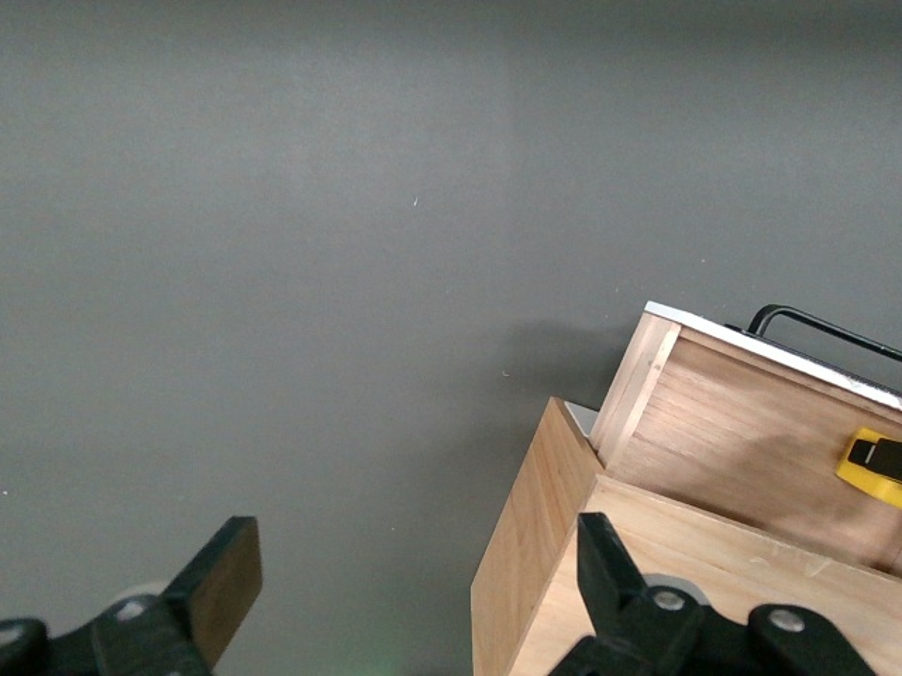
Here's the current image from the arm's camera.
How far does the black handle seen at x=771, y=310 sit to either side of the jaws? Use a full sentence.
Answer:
Relative to the jaws, the side-to-side position of the black handle seen at x=771, y=310 is 10.2 in to the right.
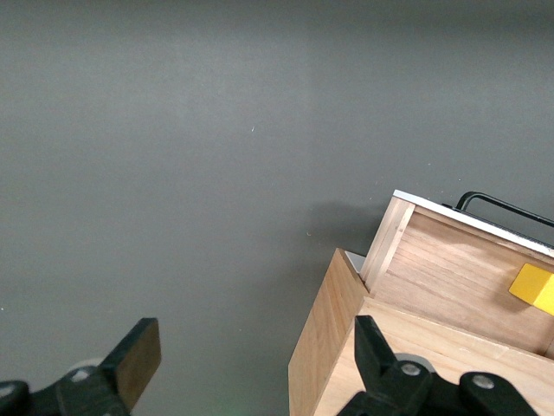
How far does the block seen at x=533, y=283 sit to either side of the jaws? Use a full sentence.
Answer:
Relative to the jaws, the side-to-side position of the block seen at x=533, y=283 is 13.7 in to the right.
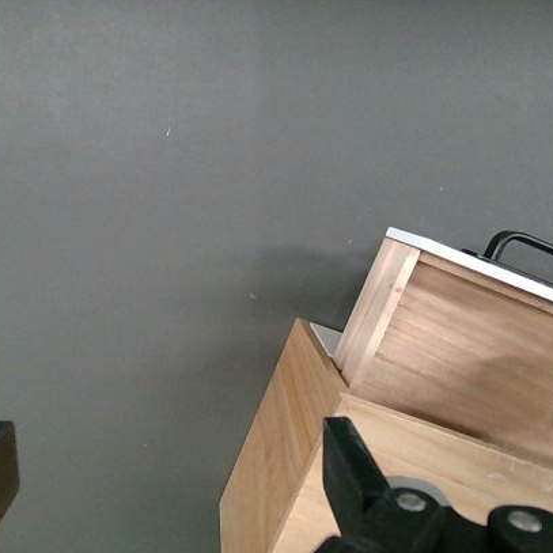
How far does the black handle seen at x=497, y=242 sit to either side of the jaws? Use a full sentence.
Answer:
Relative to the jaws, the side-to-side position of the black handle seen at x=497, y=242 is 10.0 in to the right.
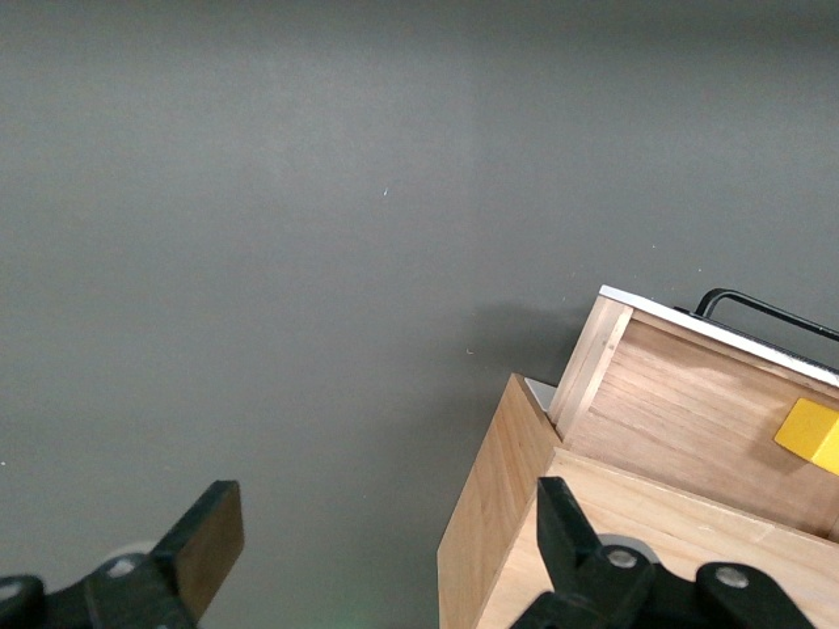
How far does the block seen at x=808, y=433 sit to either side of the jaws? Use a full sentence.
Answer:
Relative to the jaws, the side-to-side position of the block seen at x=808, y=433 is 13.7 in to the right.
